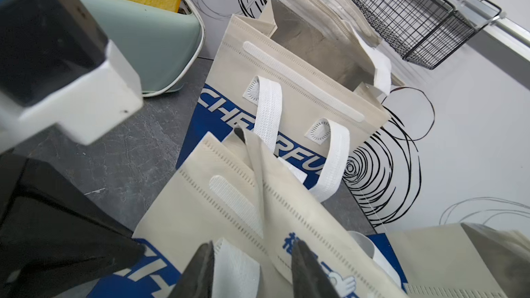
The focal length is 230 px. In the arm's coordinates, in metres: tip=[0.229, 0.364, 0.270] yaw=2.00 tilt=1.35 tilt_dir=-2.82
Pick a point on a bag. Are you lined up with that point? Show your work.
Bag: at (318, 102)
Spot straight below the gripper: (225, 277)
Error right in the image ≈ 0.083 m
Error up in the image ≈ 0.163 m
Image right, in the arm's axes = (cos(yaw), sin(yaw)) = (cos(2.00), sin(2.00)) = (-0.416, 0.909)
Image up, in the arm's axes = (-sin(yaw), cos(yaw)) = (-0.909, -0.416)
Move = error right · image right + error up · image up = 0.083 · (-0.416, 0.909) + 0.163 · (-0.909, -0.416) = (-0.183, 0.008) m
Goal = tip + move = (0.229, 0.364) + (-0.183, 0.008) = (0.046, 0.372) m
Length of the move = √((-0.183)² + 0.008²) = 0.183 m
Lined up (within 0.02 m)? 0.183 ≥ 0.02, so no
